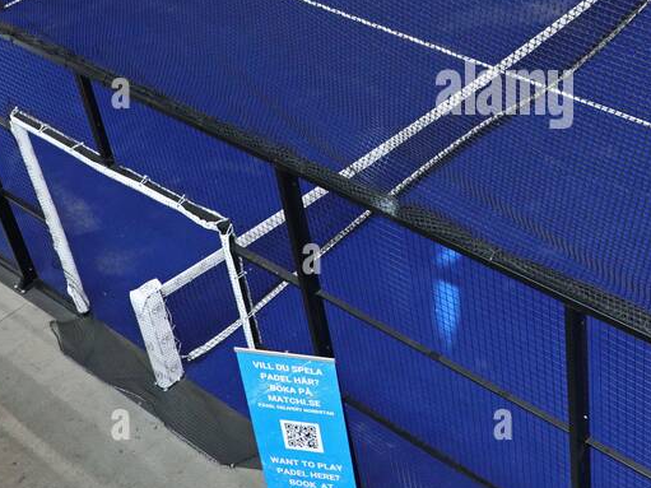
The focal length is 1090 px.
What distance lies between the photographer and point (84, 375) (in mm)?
6922

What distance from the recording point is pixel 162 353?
641 centimetres

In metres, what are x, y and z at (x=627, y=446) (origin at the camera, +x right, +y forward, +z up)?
(1.57, 5.62, -1.06)

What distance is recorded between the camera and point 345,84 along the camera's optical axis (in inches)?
359

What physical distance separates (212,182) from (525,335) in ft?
9.68

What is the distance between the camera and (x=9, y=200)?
7.24 metres

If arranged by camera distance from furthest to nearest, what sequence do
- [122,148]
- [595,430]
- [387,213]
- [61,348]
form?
[122,148] → [61,348] → [595,430] → [387,213]

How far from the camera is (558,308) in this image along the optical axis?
6.58 meters

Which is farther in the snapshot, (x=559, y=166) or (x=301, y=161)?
(x=559, y=166)

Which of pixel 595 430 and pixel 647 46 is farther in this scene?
pixel 647 46

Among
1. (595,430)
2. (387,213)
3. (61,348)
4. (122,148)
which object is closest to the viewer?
(387,213)

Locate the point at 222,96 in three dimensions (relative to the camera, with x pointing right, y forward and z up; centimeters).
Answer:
(-84, 924, 123)

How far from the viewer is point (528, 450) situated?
581cm

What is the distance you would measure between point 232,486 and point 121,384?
43.3 inches

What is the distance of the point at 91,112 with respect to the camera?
18.9 feet

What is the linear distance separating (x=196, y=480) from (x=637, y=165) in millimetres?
3734

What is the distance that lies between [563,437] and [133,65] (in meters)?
5.63

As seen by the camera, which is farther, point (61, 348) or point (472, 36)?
point (472, 36)

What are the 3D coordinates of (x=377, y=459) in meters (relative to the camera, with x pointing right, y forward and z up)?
(0.29, 5.94, -1.14)

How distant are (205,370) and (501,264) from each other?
3415mm

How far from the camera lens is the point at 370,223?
7536mm

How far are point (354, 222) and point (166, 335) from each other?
1.73 meters

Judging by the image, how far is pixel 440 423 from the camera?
19.9 feet
